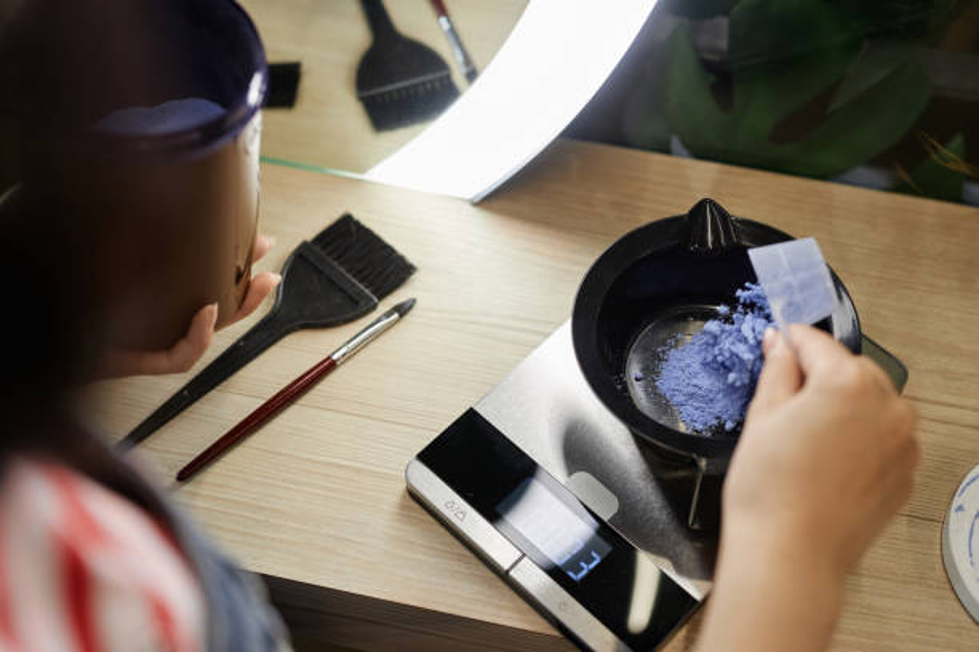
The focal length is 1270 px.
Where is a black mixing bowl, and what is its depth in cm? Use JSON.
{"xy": [667, 312], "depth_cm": 68.6}
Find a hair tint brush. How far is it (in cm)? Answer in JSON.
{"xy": [301, 304], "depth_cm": 73.1}
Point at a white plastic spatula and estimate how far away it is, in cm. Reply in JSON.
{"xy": [794, 282], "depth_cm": 59.0}
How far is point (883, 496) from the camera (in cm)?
54.7
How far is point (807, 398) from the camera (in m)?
0.535
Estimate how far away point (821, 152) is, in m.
0.843
